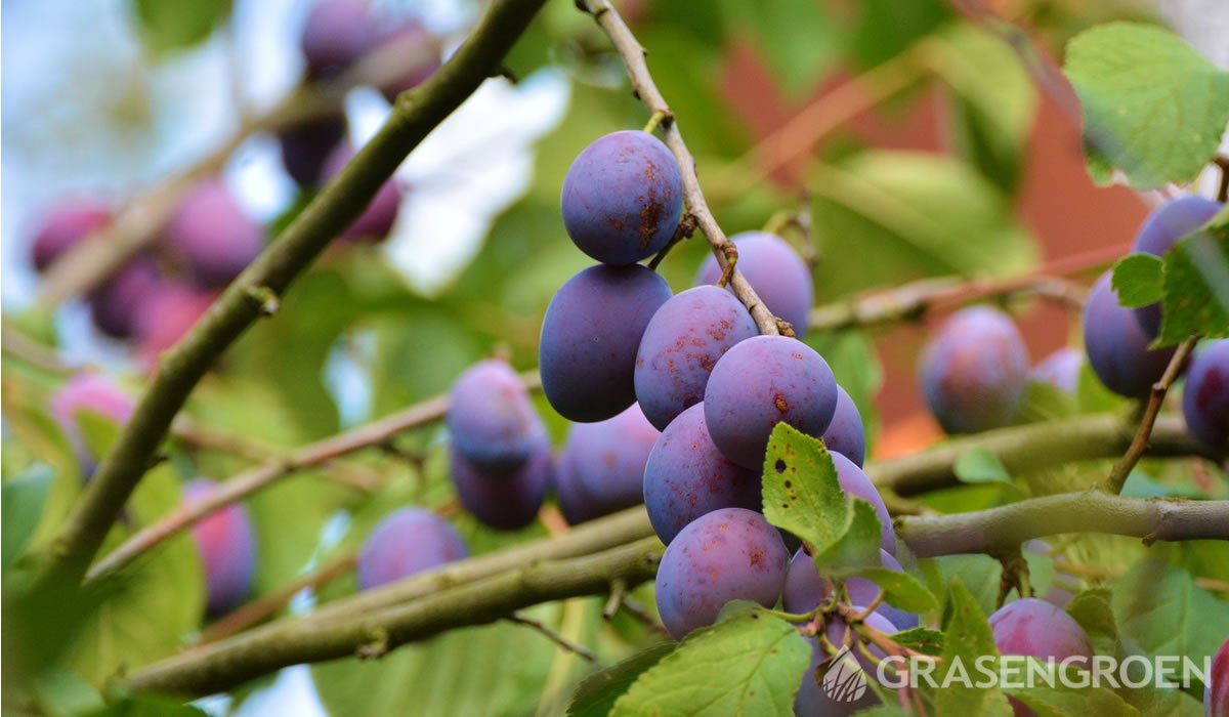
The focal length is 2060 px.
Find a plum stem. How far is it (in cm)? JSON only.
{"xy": [1149, 417], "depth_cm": 51.0}
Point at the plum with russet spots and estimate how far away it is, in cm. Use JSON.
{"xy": [597, 339], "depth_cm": 51.5}
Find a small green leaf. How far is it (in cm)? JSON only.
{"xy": [803, 489], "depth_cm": 45.8}
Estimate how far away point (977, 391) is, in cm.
74.1
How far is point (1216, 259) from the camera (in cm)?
48.7
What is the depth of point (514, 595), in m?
0.569
